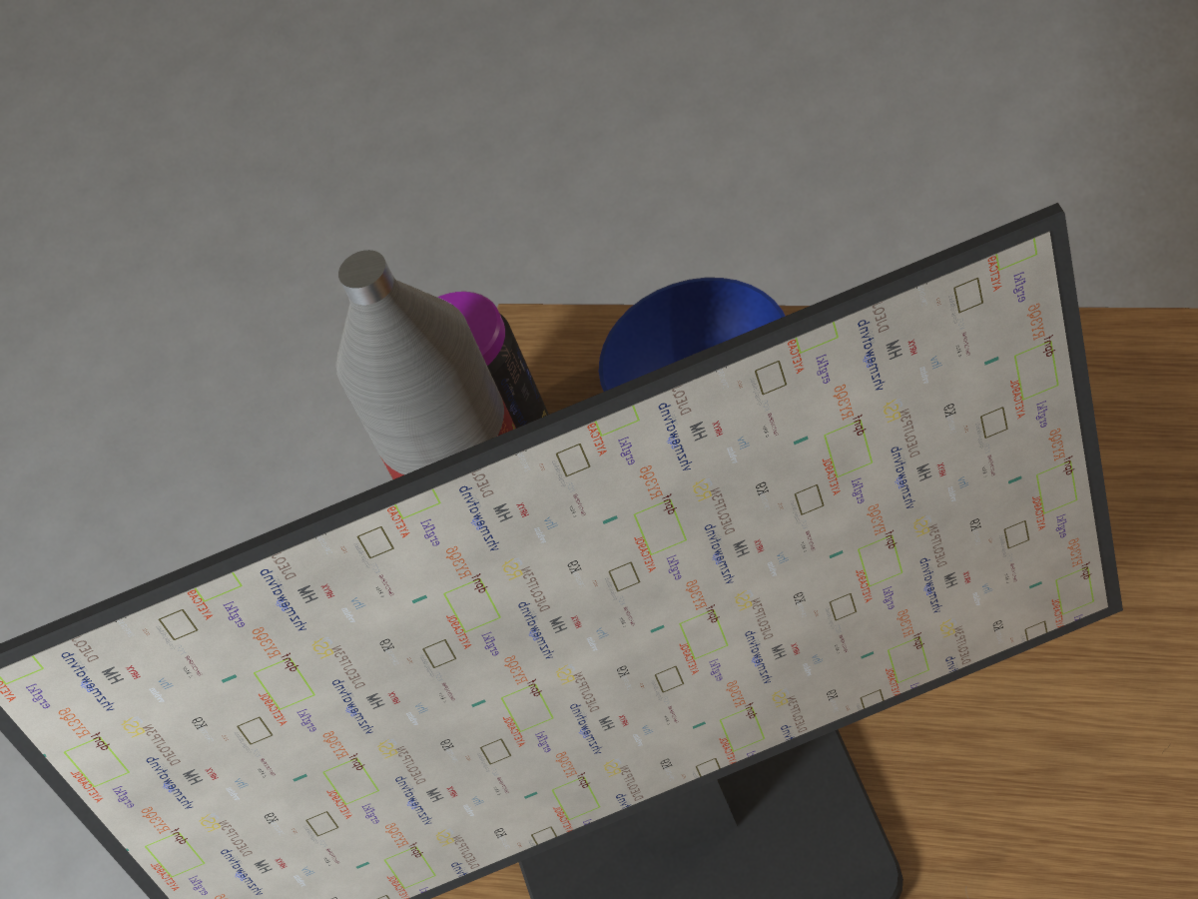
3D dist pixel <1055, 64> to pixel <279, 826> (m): 1.6
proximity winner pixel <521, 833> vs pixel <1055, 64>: pixel <521, 833>
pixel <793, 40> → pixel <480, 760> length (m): 1.6
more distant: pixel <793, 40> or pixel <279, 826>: pixel <793, 40>
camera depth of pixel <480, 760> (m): 1.3
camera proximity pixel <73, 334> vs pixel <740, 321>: pixel <740, 321>
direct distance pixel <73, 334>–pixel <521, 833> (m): 1.5
